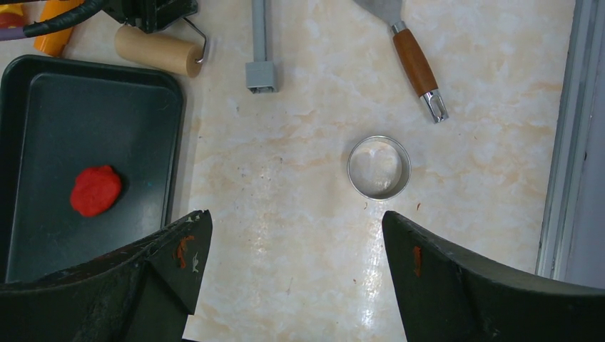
Is the black tray at [91, 114] within a radius of 10 inches around the gripper fingertips? Yes or no?
No
The red dough at [97, 188] — how far ahead of the fingertips along the approach axis? (in inches) No need to be exact. Say it as you would aloud.
Six inches
Is the fingertip distance to the wooden rolling pin at [156, 50] shorter than 20 inches? Yes or no?
Yes
How far does the red dough at [97, 188] sit to either side of the jaws? (in inches) No need to be exact. Say it as you would aloud.
Left: ten inches
